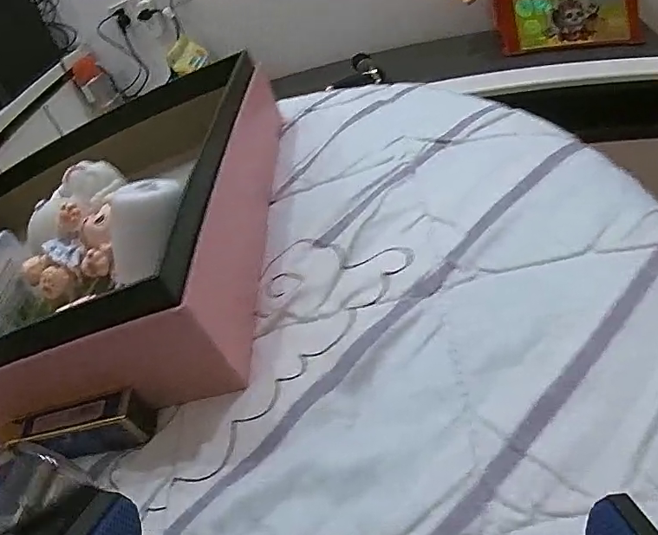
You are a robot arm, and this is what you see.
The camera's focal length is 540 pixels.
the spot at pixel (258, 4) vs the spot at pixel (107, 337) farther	The spot at pixel (258, 4)
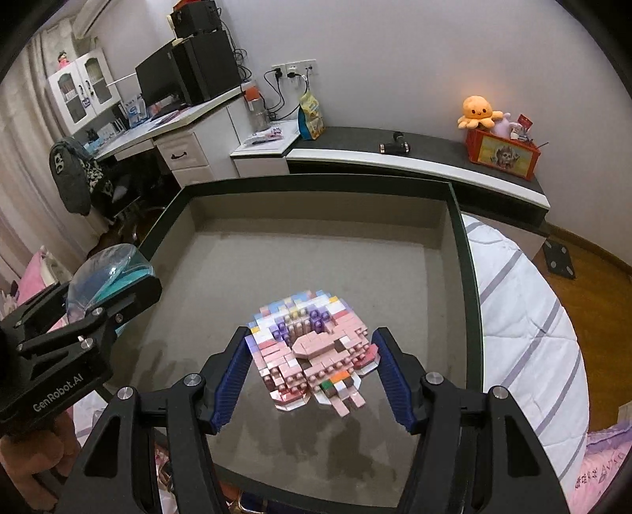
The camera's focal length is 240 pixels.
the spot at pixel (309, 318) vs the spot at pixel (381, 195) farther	The spot at pixel (381, 195)
